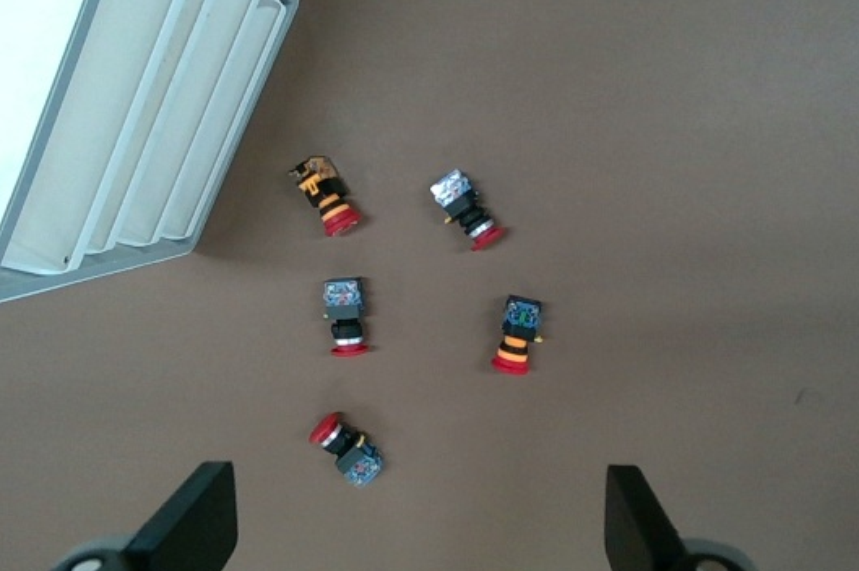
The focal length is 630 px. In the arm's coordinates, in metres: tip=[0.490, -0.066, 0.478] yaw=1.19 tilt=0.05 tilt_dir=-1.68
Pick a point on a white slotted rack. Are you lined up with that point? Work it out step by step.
White slotted rack: at (33, 80)
Spot straight below the gripper: (474, 275)
Gap right in the picture: about -0.240 m
Gap up in the picture: about 0.150 m
Picture right, in the arm's axes = (cos(yaw), sin(yaw)) = (cos(1.19), sin(1.19)) = (0.372, 0.928)
Picture up, in the arm's axes = (-sin(yaw), cos(yaw)) = (-0.928, 0.372)
Move = gap right * picture right + gap up * picture up = -0.240 * (0.372, 0.928) + 0.150 * (-0.928, 0.372) = (-0.228, -0.167) m
Goal = tip + move = (0.490, -0.066) + (-0.228, -0.167) = (0.262, -0.233) m
Length of the move = sqrt((-0.228)^2 + (-0.167)^2) = 0.283 m
Lined up (within 0.02 m)? 0.283 >= 0.02, so no
